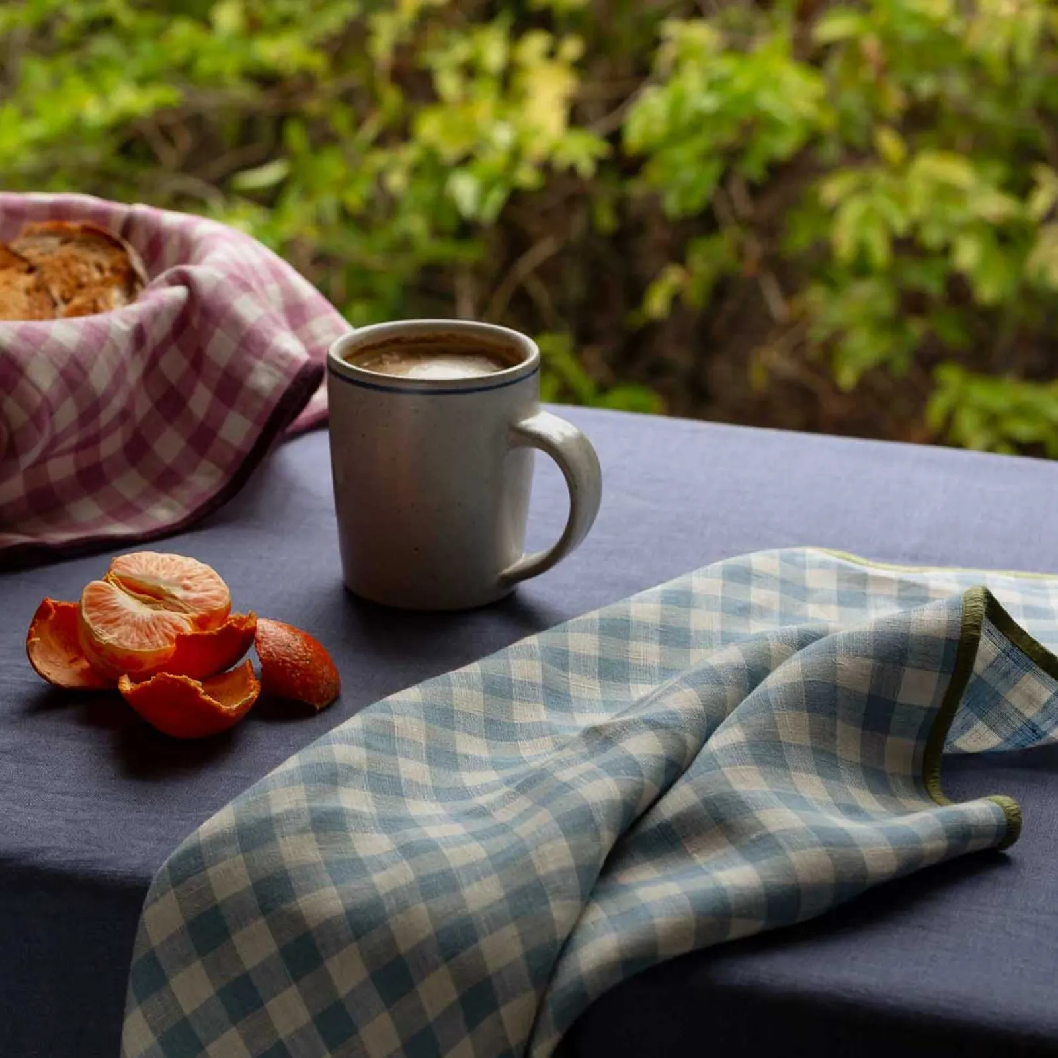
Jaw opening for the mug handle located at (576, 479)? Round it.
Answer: Just about 4 centimetres.
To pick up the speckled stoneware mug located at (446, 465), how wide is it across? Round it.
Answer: Somewhere near 10 centimetres.
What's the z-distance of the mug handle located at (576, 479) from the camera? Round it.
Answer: Roughly 88 centimetres.
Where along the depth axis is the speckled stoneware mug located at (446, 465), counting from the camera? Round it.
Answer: 88 centimetres from the camera.
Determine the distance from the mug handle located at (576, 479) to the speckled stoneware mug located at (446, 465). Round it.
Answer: My estimate is 5 centimetres.
